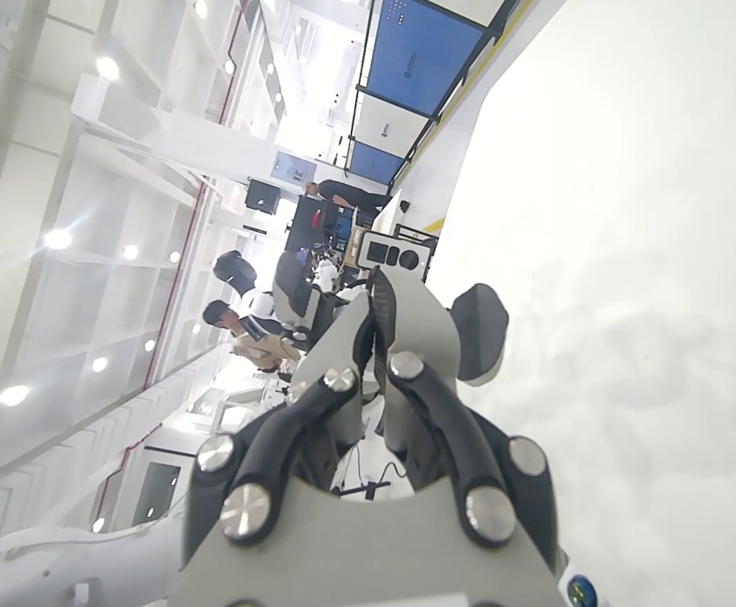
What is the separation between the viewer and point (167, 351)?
18.556 feet

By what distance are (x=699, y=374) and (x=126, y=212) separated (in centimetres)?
595.1

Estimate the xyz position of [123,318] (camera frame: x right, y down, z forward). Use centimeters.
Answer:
(-375.3, 21.2, 501.5)

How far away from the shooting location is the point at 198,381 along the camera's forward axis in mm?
5991

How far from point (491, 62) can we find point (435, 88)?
929mm

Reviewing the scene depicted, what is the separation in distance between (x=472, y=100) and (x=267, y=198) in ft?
11.202

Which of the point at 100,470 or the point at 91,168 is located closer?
the point at 91,168

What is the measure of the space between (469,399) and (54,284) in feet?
17.974

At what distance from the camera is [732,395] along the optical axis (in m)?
0.149

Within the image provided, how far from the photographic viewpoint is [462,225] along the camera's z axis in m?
0.542

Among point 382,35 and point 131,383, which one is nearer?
point 382,35

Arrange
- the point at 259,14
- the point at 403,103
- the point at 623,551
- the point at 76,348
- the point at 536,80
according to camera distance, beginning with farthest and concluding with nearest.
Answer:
the point at 259,14 → the point at 76,348 → the point at 403,103 → the point at 536,80 → the point at 623,551

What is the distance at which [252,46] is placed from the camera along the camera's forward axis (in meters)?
5.297

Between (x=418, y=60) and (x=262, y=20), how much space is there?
4.070 metres

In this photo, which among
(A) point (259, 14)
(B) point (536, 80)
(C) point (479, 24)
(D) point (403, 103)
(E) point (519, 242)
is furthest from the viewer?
(A) point (259, 14)

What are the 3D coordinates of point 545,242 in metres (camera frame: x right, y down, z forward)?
(0.187, -0.065, 0.318)

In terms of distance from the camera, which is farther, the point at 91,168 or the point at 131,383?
the point at 131,383

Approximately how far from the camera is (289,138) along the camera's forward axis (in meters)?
5.624

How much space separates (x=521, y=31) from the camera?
6.717 feet

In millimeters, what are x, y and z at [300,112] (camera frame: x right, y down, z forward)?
(-1155, -3435, 5557)

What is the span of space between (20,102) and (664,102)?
16.691 feet

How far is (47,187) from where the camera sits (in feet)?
11.090

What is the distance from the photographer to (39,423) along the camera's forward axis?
164.32 inches
